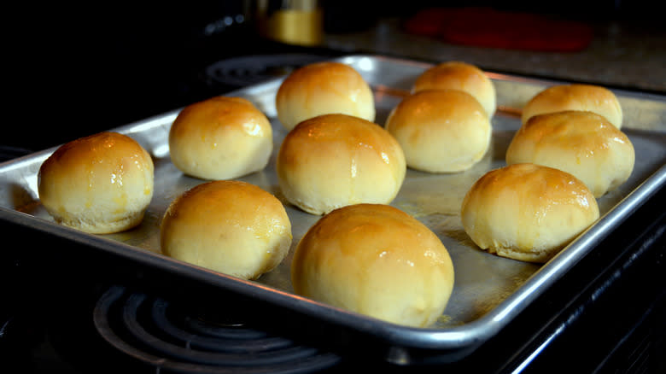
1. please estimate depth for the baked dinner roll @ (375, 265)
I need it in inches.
About 21.6 in
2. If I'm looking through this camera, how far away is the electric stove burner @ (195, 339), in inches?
About 20.6 in
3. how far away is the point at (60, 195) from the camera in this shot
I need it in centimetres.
About 67.1 cm
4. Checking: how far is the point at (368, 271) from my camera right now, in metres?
About 0.548 m
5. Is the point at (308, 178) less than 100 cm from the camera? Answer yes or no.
Yes
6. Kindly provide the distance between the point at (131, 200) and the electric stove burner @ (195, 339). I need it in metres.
About 0.188 m
